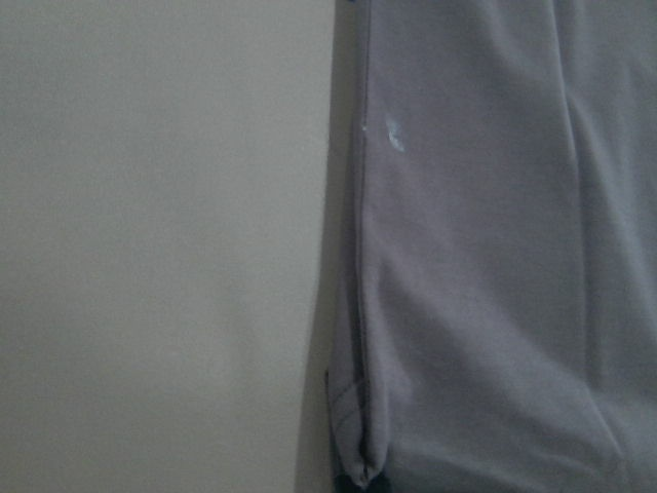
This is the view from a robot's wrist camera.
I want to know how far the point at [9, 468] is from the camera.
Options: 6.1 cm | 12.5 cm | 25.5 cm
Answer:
12.5 cm
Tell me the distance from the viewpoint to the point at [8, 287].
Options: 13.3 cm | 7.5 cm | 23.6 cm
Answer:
13.3 cm
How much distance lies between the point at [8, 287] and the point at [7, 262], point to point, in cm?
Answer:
0.7 cm
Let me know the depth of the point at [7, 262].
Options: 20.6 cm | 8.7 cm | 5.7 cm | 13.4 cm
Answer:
13.4 cm
